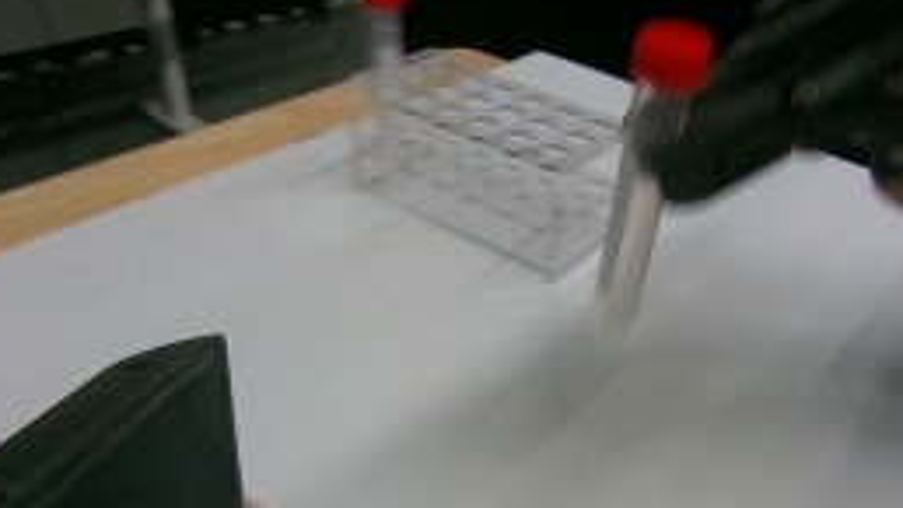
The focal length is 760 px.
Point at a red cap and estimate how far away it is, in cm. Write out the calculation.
Location: (677, 43)
Endpoints: (634, 44), (708, 63)
Apparent size = √((708 − 634)² + (63 − 44)²) = 76 px
Actual size ≈ 2.1 cm
Distance = focal length × actual size / apparent size = 760 × 2.1 / 76 = 21.0 cm
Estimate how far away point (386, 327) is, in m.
0.391
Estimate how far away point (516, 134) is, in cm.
42.5
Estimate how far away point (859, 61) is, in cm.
21.1
